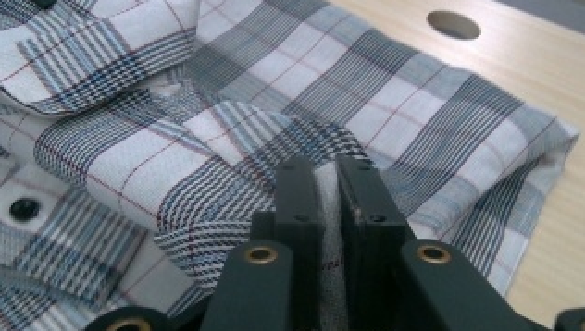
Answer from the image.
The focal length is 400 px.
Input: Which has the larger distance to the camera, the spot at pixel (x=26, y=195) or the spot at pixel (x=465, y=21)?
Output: the spot at pixel (x=465, y=21)
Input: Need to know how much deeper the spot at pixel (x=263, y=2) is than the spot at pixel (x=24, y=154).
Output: 5.5 inches
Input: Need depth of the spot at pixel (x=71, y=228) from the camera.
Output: 6.8 inches
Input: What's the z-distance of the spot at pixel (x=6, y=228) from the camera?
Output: 6.7 inches
